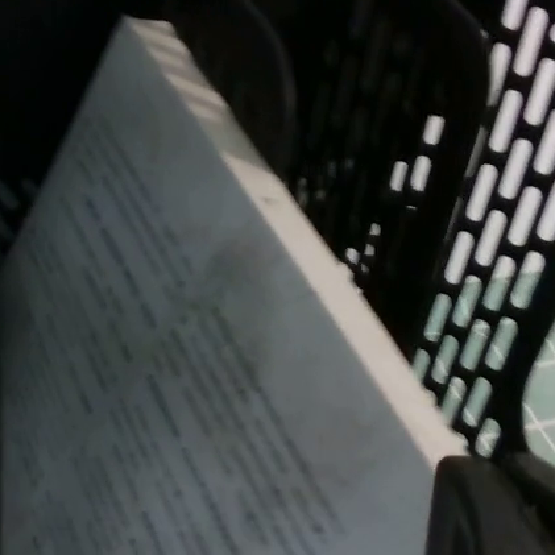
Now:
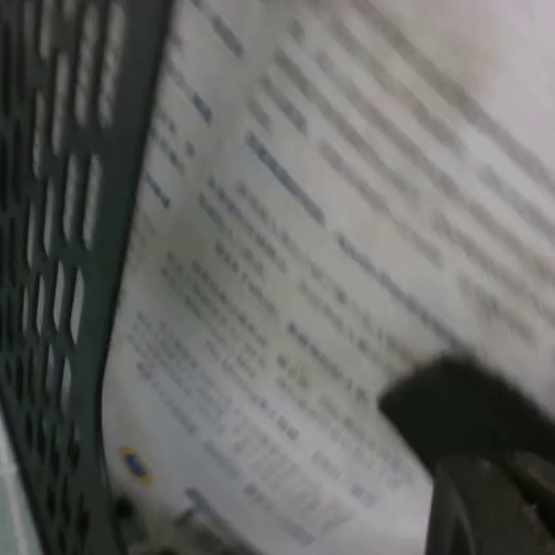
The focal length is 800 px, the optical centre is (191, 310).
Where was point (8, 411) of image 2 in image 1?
out of view
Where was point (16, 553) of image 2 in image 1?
out of view
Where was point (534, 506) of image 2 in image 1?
on the gripper
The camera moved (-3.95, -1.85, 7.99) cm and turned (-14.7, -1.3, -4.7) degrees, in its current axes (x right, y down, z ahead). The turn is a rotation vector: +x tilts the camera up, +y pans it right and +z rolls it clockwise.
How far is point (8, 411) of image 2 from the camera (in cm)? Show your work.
In image 1: out of view, so can't triangulate
Depth by eye ≈ 32.3 cm
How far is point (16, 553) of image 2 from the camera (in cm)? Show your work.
In image 1: out of view, so can't triangulate
Depth by eye ≈ 31.1 cm
